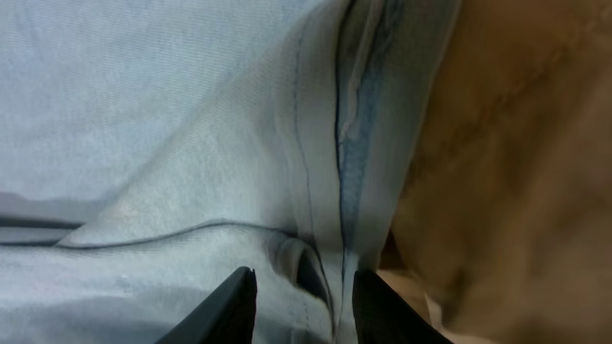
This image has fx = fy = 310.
Range to pixel x=139, y=229 in millimeters? Number only.
123
what is distance of pixel x=448, y=193 to the camera
(in millimeters) Number only.
89
distance from pixel x=452, y=265 to pixel x=513, y=24 in millimeters? Number only.
67
Measure the straight-line distance from pixel x=139, y=229 to pixel x=448, y=193. (in millimeters) Number only.
113
Of pixel x=452, y=265 and pixel x=155, y=286, which one is farther from the camera?
pixel x=155, y=286
Depth to pixel x=513, y=24, please. (in millimeters) Number only.
75
